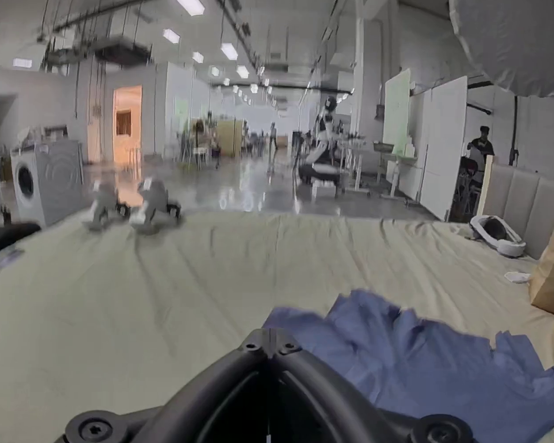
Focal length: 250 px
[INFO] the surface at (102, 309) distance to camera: 0.39 m.
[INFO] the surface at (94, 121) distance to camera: 5.58 m.
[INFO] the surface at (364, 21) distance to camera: 4.63 m.
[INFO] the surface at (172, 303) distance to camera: 0.44 m.
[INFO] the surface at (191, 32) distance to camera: 5.44 m.
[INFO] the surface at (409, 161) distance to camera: 3.75 m.
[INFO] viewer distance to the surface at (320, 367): 0.07 m.
